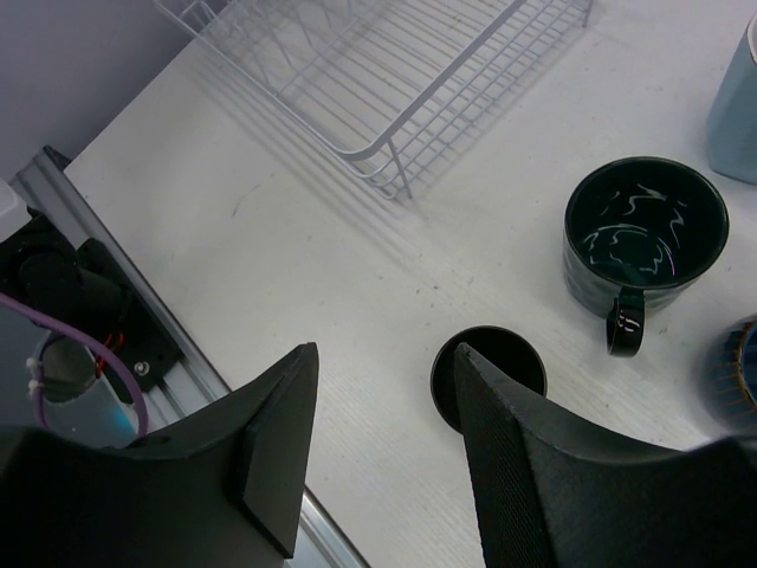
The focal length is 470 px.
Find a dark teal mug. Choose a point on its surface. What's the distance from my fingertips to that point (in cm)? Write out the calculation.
Where the fingertips would meet: at (383, 347), depth ≈ 14.9 cm
Dark teal mug: at (645, 218), depth ≈ 33.3 cm
Ahead = object depth − fingertip depth = 33.3 − 14.9 = 18.4 cm
Right of the fingertips ≈ 18.7 cm
Down from the fingertips ≈ -7.1 cm
Straight-line distance = √(ahead² + right² + down²) = √(18.4² + 18.7² + (-7.1)²) = 27.2 cm
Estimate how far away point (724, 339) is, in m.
0.28
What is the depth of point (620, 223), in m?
0.35
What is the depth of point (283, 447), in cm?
10.3
